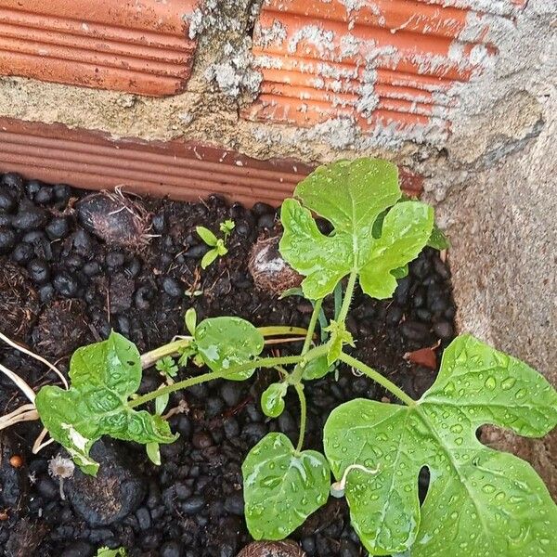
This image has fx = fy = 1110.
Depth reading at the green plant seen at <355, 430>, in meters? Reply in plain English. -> I'd estimate 0.541 m.
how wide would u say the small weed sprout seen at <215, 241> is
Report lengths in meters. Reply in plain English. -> About 0.021 m across.
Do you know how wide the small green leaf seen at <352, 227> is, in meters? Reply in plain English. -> Something like 0.080 m.
